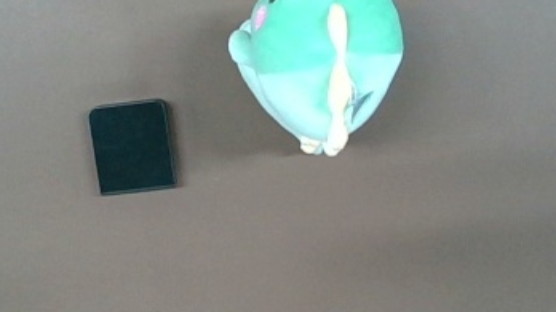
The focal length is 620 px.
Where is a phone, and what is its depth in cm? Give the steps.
Position in the image: (135, 144)
Edges: (128, 103), (140, 190)
Apparent span = √((140 − 128)² + (190 − 103)²) = 88 px
Real span ≈ 8.3 cm
Distance = focal length × real span / apparent span = 620 × 8.3 / 88 = 58.5 cm
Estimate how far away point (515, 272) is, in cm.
60.0
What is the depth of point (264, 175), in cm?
59.0
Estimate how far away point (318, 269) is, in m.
0.605
